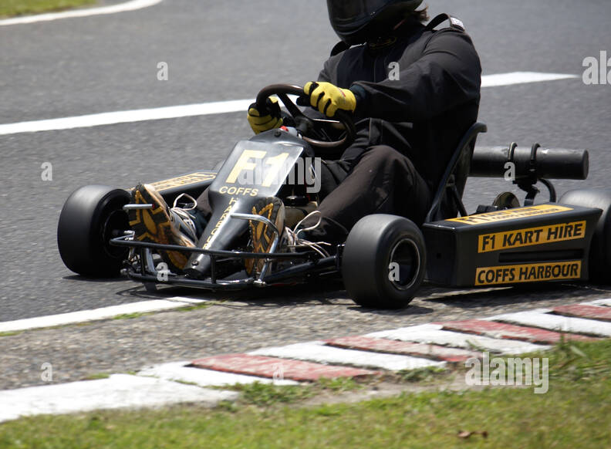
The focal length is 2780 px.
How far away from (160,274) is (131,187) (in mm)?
3366

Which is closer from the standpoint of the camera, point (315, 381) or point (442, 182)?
point (315, 381)

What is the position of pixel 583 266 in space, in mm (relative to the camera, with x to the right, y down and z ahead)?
(1095, 165, 10957)

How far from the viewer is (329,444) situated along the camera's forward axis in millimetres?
7454

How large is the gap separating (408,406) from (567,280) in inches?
118

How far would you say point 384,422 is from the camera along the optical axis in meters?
7.78

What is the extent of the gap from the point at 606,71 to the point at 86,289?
8.98 meters

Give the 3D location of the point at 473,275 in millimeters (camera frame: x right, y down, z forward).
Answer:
(631, 193, 10469)

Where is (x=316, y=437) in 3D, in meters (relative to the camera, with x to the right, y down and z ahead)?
(0.03, 0.58, 7.55)

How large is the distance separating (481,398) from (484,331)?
1394mm

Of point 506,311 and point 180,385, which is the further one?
point 506,311

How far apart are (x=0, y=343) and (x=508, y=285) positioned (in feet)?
7.58

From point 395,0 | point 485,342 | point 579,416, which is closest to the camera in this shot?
point 579,416

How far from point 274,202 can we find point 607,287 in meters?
1.59

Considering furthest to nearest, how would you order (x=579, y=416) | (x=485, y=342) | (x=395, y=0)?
(x=395, y=0) → (x=485, y=342) → (x=579, y=416)

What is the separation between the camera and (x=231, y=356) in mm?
8985

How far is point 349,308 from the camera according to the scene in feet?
33.7

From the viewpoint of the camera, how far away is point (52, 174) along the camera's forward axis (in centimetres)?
1420

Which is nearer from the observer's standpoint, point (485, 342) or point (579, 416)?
point (579, 416)

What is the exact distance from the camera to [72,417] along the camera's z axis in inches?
309

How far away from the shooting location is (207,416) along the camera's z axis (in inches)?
312

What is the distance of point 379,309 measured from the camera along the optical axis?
10161 mm

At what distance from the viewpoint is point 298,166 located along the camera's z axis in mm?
10648
